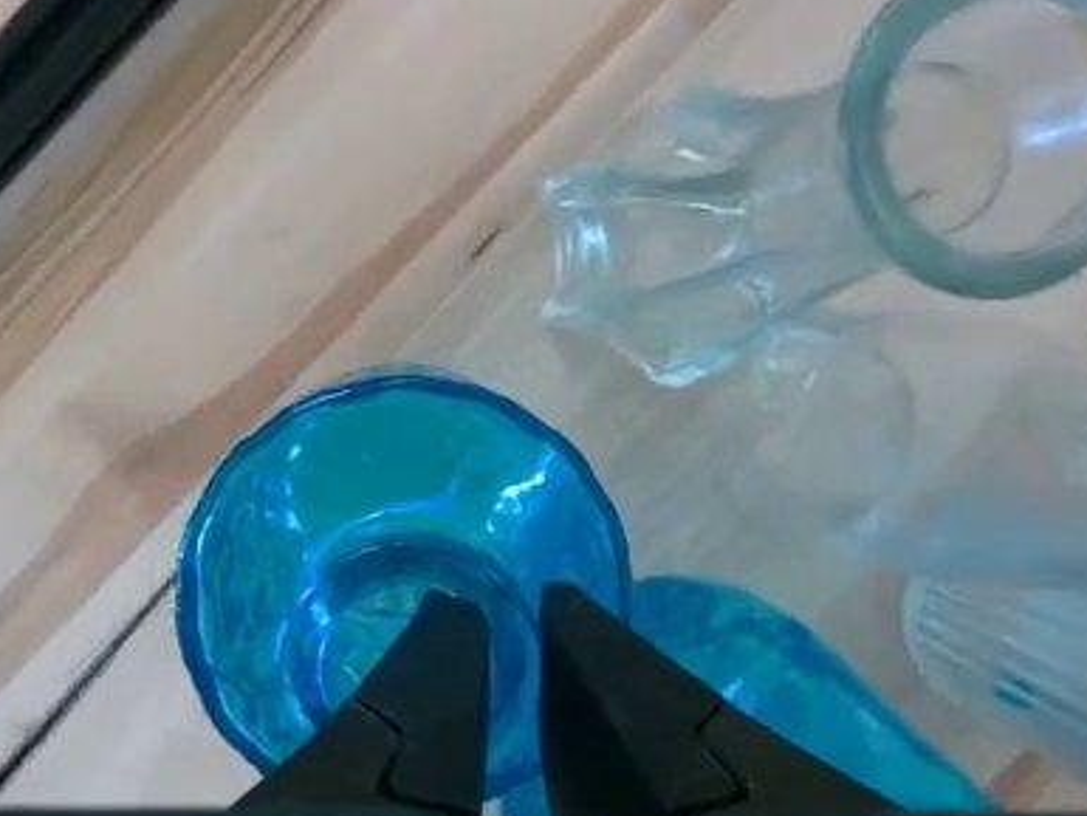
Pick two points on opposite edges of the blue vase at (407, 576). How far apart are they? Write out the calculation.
Real size ≈ 5.6 cm
Edges: (183, 552), (626, 601)
Size in the image = sqrt((626 - 183)^2 + (601 - 552)^2) = 446 px
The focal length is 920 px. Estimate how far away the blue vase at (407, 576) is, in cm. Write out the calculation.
Distance from the camera = focal length * real size / size in the image = 920 * 5.6 / 446 = 11.6 cm
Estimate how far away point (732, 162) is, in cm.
22.7
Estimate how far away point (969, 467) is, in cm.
23.6
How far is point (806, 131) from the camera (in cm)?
22.4
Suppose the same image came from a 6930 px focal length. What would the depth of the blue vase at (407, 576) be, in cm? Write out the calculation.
Distance from the camera = focal length * real size / size in the image = 6930 * 5.6 / 446 = 87.0 cm
